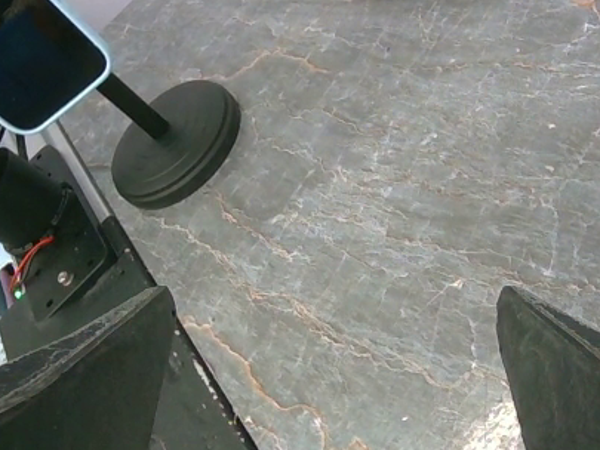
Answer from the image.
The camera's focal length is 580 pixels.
Input: What's farther from the viewpoint: pixel 454,382 or pixel 79,271?
a: pixel 454,382 b: pixel 79,271
Output: b
Input: Estimate the real-world distance between pixel 501,95 and pixel 184,120.
a: 23.4 cm b: 10.9 cm c: 15.9 cm
Output: a
Input: Is it the case that pixel 221,28 is closer to the camera than pixel 184,120?
a: Yes b: No
Output: b
Input: whether pixel 495,125 is farther from the viewer than pixel 599,350
a: Yes b: No
Output: a
Input: Not the pixel distance, the real one: how far is pixel 495,125 from pixel 454,382?
a: 9.5 cm b: 14.1 cm c: 6.4 cm d: 20.8 cm
Output: b
Input: distance from camera to pixel 501,95?
a: 31.4 cm b: 15.5 cm
Output: a
Input: Estimate how far pixel 79,271 lies from pixel 221,28 in the physical scene.
a: 24.3 cm b: 12.6 cm
Output: a
